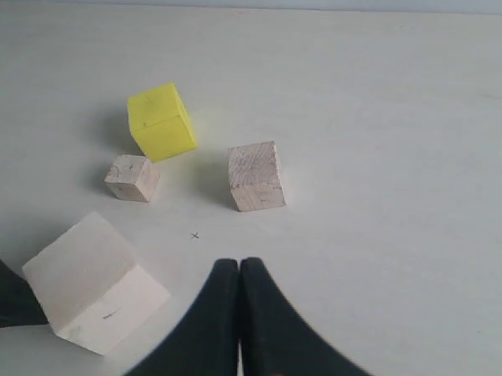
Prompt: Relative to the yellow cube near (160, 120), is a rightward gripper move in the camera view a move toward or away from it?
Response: away from

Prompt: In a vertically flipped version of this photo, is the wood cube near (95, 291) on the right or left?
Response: left

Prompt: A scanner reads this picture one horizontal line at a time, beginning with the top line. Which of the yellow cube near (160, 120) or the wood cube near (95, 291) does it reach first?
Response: the yellow cube

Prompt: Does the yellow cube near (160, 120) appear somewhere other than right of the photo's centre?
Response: yes

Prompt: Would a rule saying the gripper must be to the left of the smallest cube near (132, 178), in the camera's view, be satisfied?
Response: no

